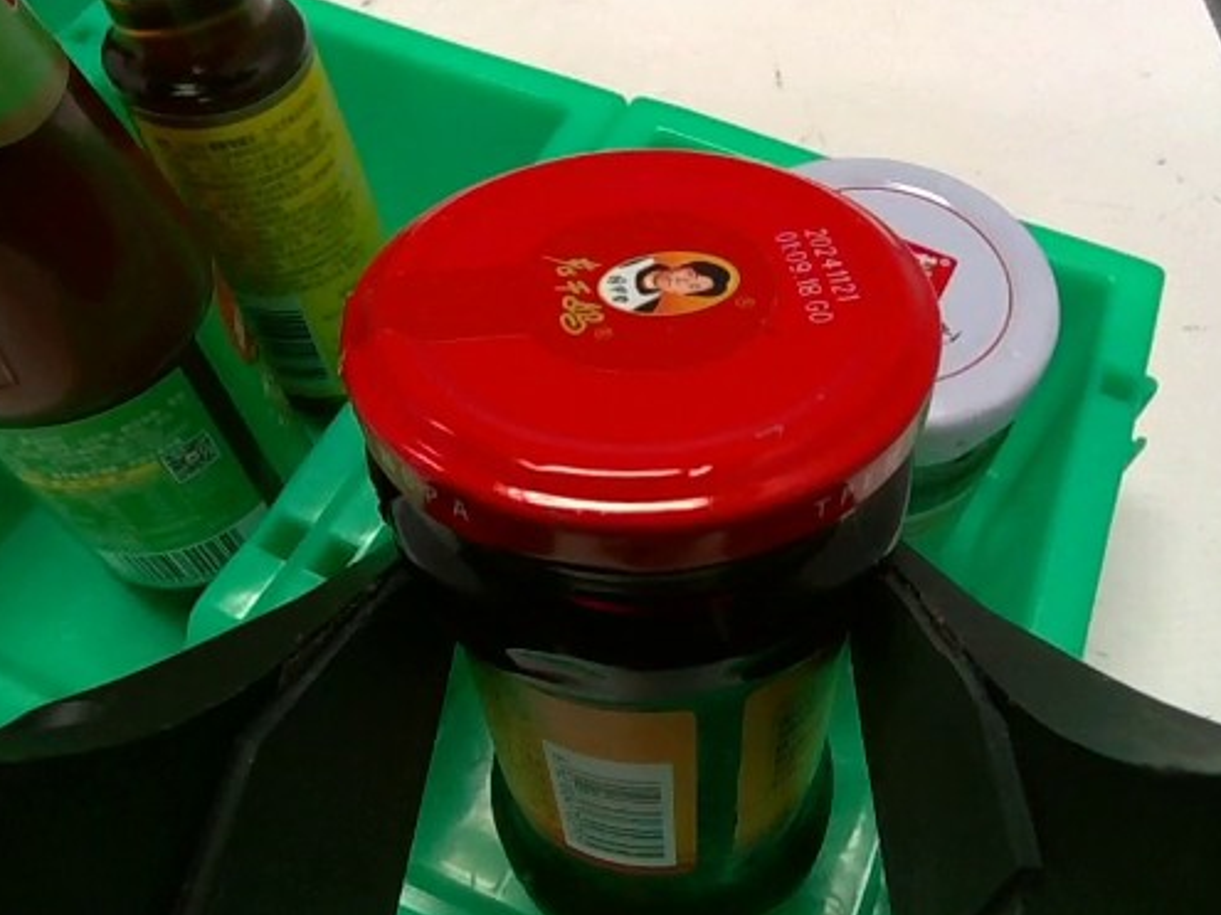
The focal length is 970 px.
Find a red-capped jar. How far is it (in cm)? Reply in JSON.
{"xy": [640, 373], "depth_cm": 9.5}
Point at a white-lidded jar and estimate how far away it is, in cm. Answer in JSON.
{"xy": [985, 265], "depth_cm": 16.6}
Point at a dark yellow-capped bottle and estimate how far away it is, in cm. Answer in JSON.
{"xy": [213, 65], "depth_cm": 17.3}
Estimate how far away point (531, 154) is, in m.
0.232
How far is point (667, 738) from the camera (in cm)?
11.3
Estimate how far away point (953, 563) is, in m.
0.231
